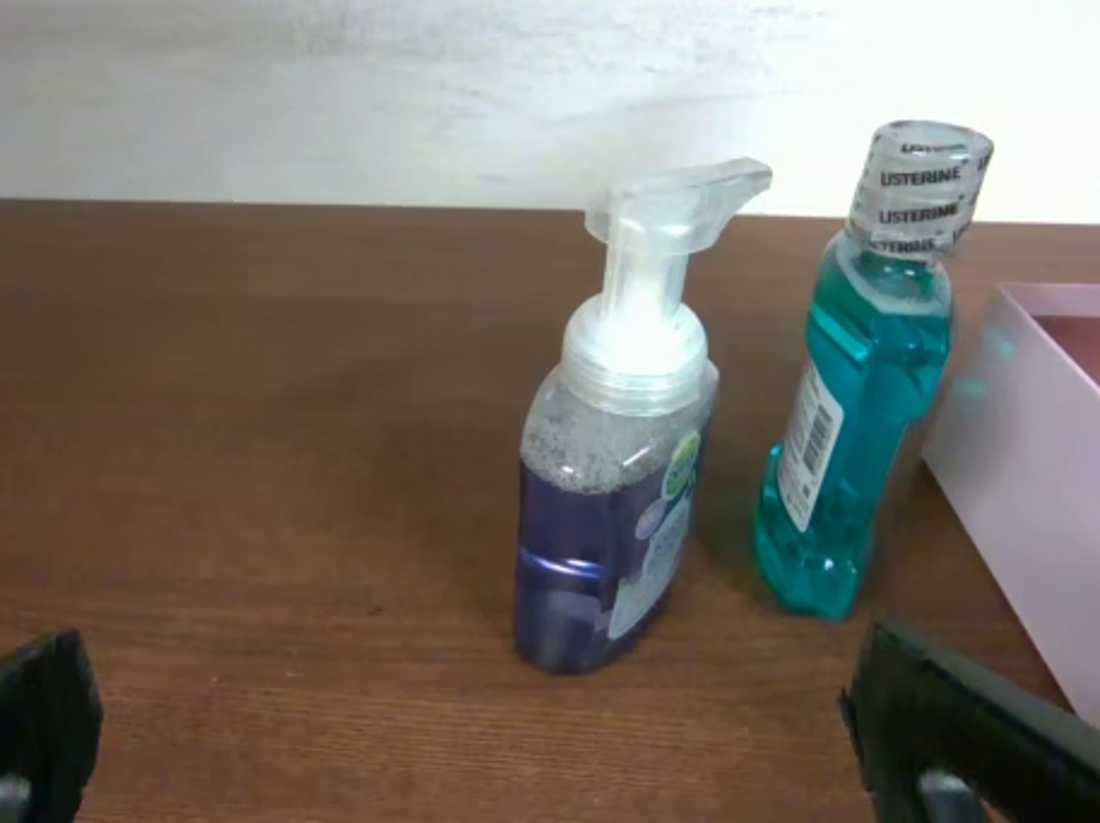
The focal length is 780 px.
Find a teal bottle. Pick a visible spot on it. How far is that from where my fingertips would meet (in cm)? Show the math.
Where the fingertips would meet: at (475, 668), depth ≈ 9.5 cm
Teal bottle: at (882, 304), depth ≈ 23.2 cm
Forward = object depth - fingertip depth = 23.2 - 9.5 = 13.7 cm
Right of the fingertips ≈ 12.0 cm
Down from the fingertips ≈ -6.0 cm
Total distance = √(forward² + right² + down²) = √(13.7² + 12.0² + (-6.0)²) = 19.2 cm
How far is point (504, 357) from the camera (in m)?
0.441
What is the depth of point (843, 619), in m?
0.290
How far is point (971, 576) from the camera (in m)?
0.308
